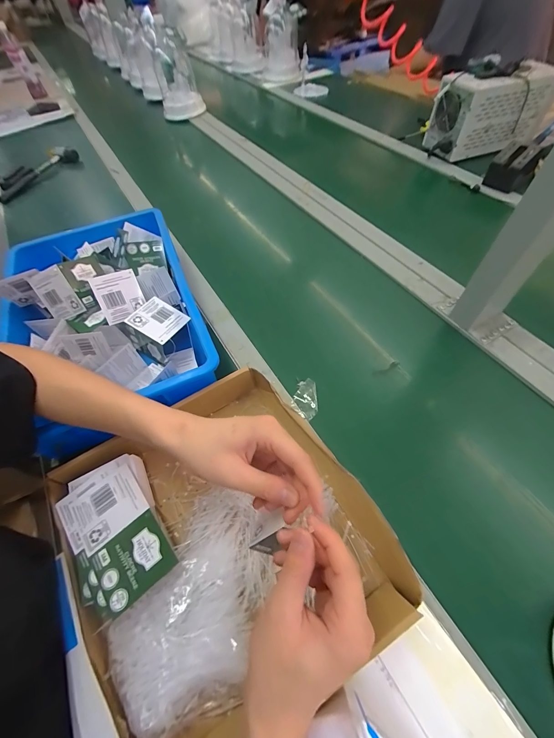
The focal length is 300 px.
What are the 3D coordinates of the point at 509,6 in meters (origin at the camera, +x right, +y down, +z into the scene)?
(0.757, -1.185, 0.983)

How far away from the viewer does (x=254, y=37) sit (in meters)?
1.236

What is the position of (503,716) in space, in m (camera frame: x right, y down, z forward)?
(0.190, 0.293, 0.253)

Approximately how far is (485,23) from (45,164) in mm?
1471

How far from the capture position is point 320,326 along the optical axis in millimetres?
1149

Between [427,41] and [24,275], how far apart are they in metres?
1.660

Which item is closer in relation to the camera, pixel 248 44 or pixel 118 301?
pixel 118 301

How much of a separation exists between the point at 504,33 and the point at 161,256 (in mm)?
1418

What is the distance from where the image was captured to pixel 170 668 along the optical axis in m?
0.264

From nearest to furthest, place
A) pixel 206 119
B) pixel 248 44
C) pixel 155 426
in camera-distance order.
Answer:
pixel 155 426, pixel 206 119, pixel 248 44

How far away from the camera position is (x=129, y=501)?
0.326 meters

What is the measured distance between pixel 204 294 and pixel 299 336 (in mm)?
704

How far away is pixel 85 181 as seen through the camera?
0.963 metres

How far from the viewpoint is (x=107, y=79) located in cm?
177.1

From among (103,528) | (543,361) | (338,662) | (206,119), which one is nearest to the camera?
(338,662)

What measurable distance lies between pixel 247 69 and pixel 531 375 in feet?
5.330

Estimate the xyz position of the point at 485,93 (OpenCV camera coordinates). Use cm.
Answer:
(45.7, -60.4, 66.1)

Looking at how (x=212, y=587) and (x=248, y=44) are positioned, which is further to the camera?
(x=248, y=44)

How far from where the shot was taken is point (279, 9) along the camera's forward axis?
3.548 ft

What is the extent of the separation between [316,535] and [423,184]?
100.0 cm

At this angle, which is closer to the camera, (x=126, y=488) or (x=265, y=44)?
(x=126, y=488)

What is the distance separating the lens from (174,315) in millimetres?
457

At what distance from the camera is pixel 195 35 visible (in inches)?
63.72
